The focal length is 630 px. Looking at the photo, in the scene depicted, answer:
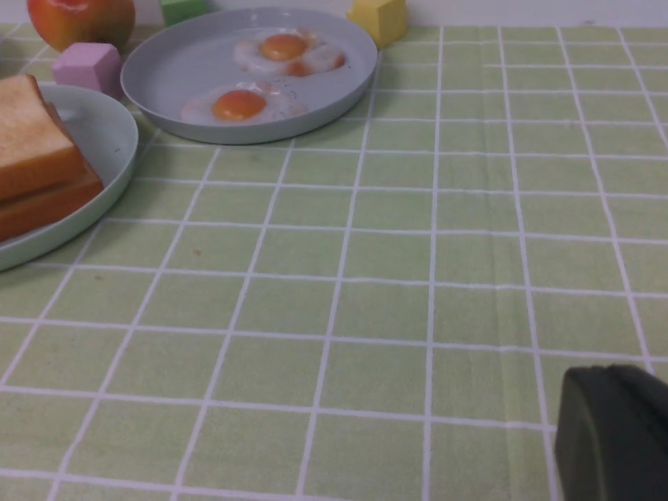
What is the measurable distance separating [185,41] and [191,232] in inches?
9.00

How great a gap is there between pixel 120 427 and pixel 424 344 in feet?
0.453

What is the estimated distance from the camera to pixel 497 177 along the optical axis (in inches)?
15.08

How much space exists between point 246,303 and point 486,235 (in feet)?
0.442

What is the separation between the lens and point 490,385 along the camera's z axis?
0.274 metres

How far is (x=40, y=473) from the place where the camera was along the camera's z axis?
0.844ft

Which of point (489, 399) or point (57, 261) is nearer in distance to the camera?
point (489, 399)

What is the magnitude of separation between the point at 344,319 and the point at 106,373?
4.42 inches

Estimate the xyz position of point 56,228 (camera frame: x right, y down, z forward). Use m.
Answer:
(-0.146, -0.011, 0.339)

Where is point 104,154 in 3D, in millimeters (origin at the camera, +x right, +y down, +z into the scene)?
(-149, -62, 419)

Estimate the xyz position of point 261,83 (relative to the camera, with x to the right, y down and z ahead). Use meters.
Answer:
(-0.054, -0.124, 0.471)

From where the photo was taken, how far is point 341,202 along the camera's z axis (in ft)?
1.226

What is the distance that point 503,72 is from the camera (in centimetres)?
47.7

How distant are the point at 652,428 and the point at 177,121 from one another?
37.4 cm

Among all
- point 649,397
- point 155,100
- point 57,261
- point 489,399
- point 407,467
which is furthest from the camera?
point 155,100

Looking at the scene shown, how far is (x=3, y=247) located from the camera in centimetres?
32.7

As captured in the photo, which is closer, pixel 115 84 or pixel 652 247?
pixel 652 247

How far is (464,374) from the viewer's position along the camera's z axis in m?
0.279

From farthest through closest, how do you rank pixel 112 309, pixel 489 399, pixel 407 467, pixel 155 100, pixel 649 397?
pixel 155 100, pixel 112 309, pixel 489 399, pixel 407 467, pixel 649 397

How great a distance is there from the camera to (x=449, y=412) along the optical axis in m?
0.265

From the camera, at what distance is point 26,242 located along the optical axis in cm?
33.3

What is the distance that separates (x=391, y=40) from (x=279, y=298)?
293 mm

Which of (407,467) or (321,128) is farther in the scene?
(321,128)
